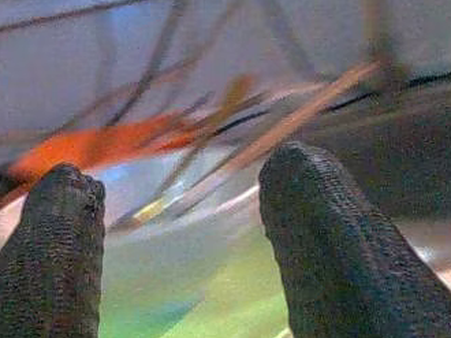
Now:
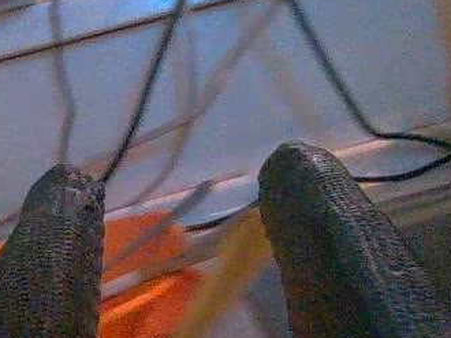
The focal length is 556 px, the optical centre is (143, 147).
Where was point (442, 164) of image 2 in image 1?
[357, 101]
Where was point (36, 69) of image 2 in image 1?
[87, 22]
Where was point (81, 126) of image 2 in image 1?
[117, 64]
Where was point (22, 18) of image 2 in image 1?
out of view
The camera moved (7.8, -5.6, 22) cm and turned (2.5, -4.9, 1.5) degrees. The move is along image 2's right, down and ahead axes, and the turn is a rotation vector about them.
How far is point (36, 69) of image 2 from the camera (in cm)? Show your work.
In image 1: (87, 22)
Lens distortion: small
Without the rotation = (87, 22) rotated by (-2.5, 4.9, -1.5) degrees = (132, 49)
Shift in x = 132 − 36 = 96 px
Pixels from centre = 132 − 143 = -11 px
Depth = (focal length × move right − pixels from centre × move ahead) / shift = (556 × 7.8 − (-11) × 22) / 96 = (4336.8 − (-242)) / 96 = 4578.8 / 96 = 47.7 cm
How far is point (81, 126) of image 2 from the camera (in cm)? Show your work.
In image 1: (117, 64)
Lens distortion: small
Without the rotation = (117, 64) rotated by (-2.5, 4.9, -1.5) degrees = (163, 89)
Shift in x = 163 − 81 = 82 px
Pixels from centre = 163 − 143 = 20 px
Depth = (focal length × move right − pixels from centre × move ahead) / shift = (556 × 7.8 − 20 × 22) / 82 = (4336.8 − 440) / 82 = 3896.8 / 82 = 47.5 cm
